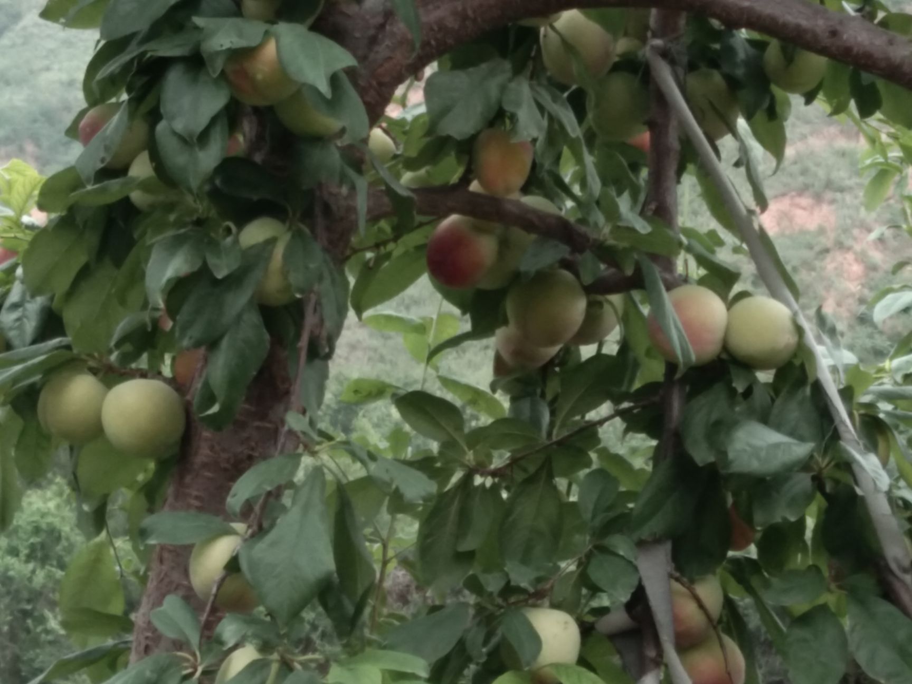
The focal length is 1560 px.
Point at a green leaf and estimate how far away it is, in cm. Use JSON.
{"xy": [293, 553], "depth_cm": 84.1}
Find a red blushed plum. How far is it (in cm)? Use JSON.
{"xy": [694, 324], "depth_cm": 109.8}
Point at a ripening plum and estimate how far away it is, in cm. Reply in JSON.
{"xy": [214, 568], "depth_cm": 92.3}
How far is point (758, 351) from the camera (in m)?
1.08
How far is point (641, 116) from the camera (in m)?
1.25
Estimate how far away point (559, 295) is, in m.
1.15
